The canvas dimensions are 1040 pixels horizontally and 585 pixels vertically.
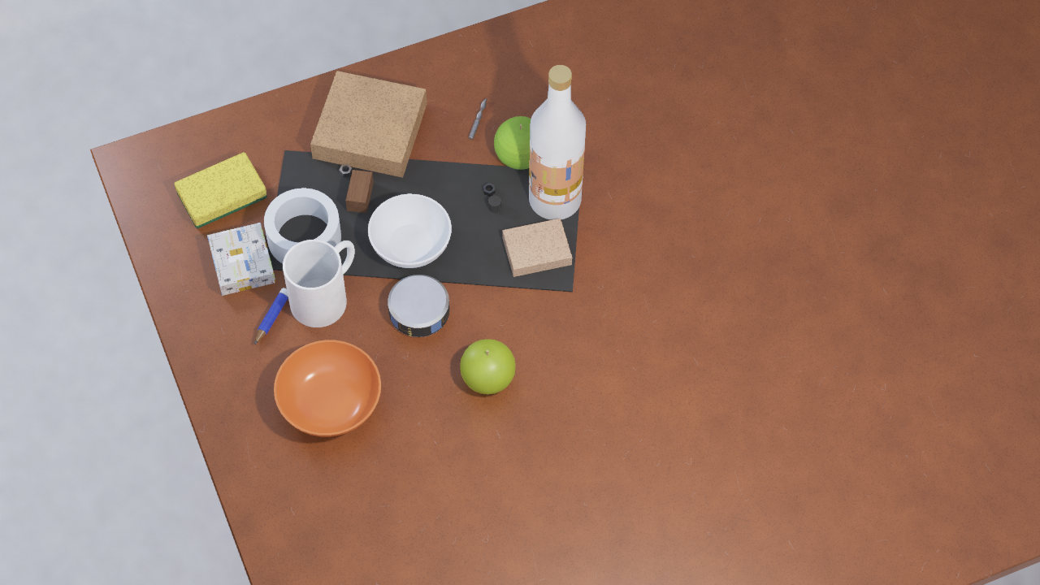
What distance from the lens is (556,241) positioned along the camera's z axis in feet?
9.219

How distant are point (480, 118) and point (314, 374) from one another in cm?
48.3

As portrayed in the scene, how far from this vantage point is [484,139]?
9.601 feet

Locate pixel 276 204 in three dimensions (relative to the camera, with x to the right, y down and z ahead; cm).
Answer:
(-34.4, -12.5, 280.7)

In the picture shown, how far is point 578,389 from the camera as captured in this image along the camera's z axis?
107.12 inches

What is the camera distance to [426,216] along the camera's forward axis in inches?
111.70

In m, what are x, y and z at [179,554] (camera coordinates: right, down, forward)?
(-0.587, 0.452, 3.429)

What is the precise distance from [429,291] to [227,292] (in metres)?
0.287

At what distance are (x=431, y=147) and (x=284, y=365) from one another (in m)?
0.430

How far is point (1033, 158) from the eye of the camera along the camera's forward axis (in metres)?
2.916

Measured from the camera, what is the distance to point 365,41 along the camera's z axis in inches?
156.78

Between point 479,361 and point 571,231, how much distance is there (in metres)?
0.285

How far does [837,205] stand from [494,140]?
50.4cm

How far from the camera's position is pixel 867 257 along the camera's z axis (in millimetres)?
2830

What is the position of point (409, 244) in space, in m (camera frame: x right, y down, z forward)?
(-0.158, -0.068, 2.827)

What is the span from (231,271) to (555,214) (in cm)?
46.6

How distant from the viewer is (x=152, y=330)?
3.649m

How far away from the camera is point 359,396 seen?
270.7cm
